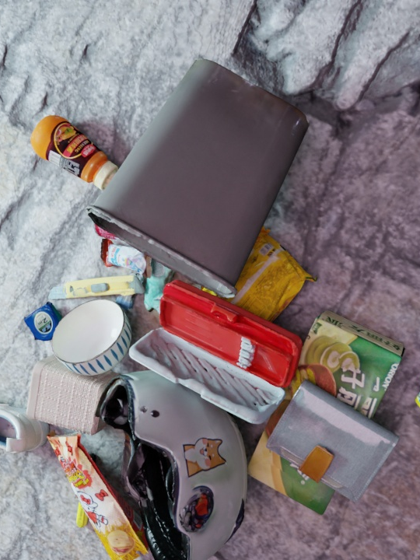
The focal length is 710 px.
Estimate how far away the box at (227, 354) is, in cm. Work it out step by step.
Opposite edges: (159, 308), (293, 375)
Physical size: about 18.8 cm
Apparent size = sqrt((293 - 159)^2 + (375 - 308)^2) = 150 px
Depth = focal length * physical size / apparent size = 710 * 18.8 / 150 = 89.0 cm
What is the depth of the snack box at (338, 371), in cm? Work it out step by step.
Opposite edges: (365, 327), (281, 494)
Physical size: about 24.0 cm
Apparent size = sqrt((365 - 281)^2 + (494 - 327)^2) = 187 px
Depth = focal length * physical size / apparent size = 710 * 24.0 / 187 = 91.1 cm
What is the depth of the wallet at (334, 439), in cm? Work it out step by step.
Opposite edges: (283, 412), (378, 471)
Physical size: about 13.7 cm
Apparent size = sqrt((378 - 283)^2 + (471 - 412)^2) = 112 px
Depth = focal length * physical size / apparent size = 710 * 13.7 / 112 = 86.8 cm
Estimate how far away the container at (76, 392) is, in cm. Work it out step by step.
Opposite edges: (26, 405), (105, 425)
Physical size: about 12.1 cm
Apparent size = sqrt((105 - 26)^2 + (425 - 405)^2) = 81 px
Depth = focal length * physical size / apparent size = 710 * 12.1 / 81 = 106.1 cm
